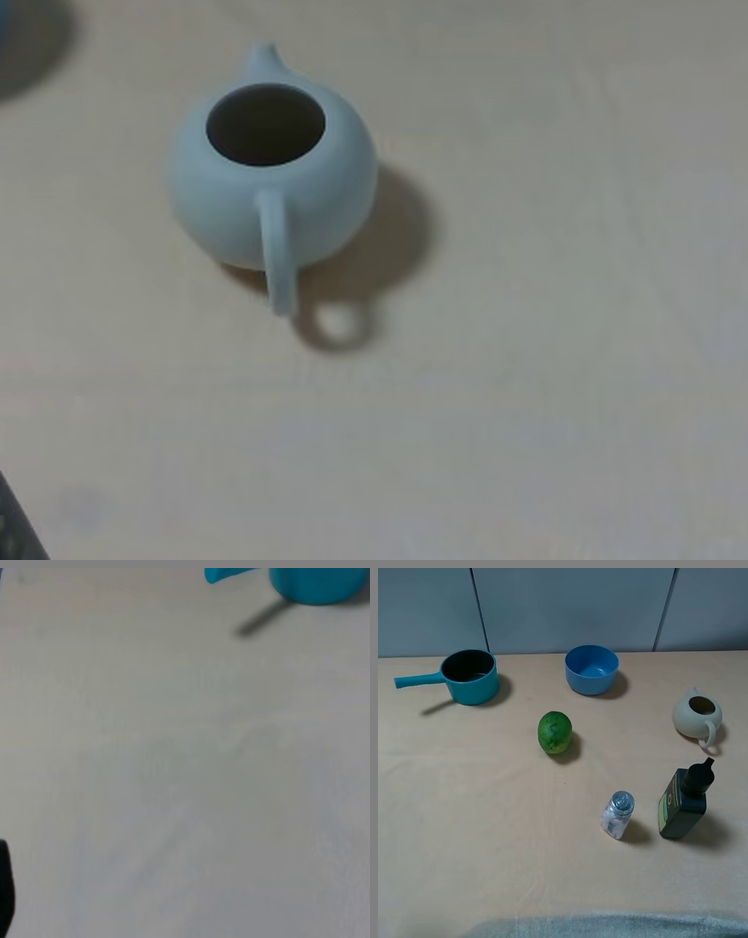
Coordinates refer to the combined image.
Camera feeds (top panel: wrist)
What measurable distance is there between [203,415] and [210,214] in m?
0.078

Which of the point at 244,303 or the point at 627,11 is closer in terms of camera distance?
the point at 244,303

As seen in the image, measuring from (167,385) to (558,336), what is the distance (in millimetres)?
156

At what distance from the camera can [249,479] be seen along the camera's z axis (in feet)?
1.387

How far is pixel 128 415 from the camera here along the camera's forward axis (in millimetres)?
442

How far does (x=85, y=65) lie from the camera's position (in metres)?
0.567

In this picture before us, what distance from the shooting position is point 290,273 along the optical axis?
43.3 centimetres

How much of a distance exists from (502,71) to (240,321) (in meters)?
0.191

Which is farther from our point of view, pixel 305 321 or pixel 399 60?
pixel 399 60

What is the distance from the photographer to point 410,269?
0.481 m

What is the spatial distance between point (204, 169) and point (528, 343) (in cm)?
14.5

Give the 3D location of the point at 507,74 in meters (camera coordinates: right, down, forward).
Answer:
(0.066, -0.102, 0.556)

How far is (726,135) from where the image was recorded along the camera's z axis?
527mm

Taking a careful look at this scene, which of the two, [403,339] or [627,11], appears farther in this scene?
[627,11]

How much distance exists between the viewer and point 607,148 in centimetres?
52.3

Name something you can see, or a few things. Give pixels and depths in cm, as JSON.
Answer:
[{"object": "pitcher", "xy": [274, 170], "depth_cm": 43.6}]

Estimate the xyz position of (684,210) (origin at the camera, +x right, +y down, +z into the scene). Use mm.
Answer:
(137, -31, 498)

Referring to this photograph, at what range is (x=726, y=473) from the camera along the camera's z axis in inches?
16.49
